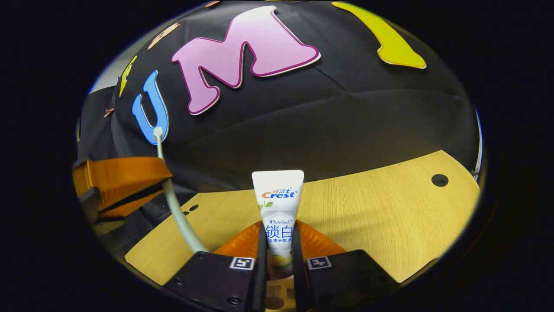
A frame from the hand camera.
ok so point column 346, row 118 and point column 242, row 258, which one is further away from the camera in this shot
Reply in plain English. Point column 346, row 118.
ok so point column 350, row 182 and point column 319, row 229, which one is further away from the camera in this shot
Reply in plain English. Point column 350, row 182.
ok so point column 220, row 85 and point column 194, row 184, which one is further away from the camera in this shot
Reply in plain English. Point column 194, row 184.
Please tell me the depth of point column 374, row 201 as seen from the camera. Reply in plain English. Around 233mm.
So how far is point column 350, row 182 from point column 319, row 229? Reply in plain English. approx 173mm
how far away is point column 194, row 184 from point column 220, row 85
Reply in plain English. Looks like 531mm.
Distance of point column 346, row 118 relative to point column 374, row 201? Reply in plain English. approx 217mm
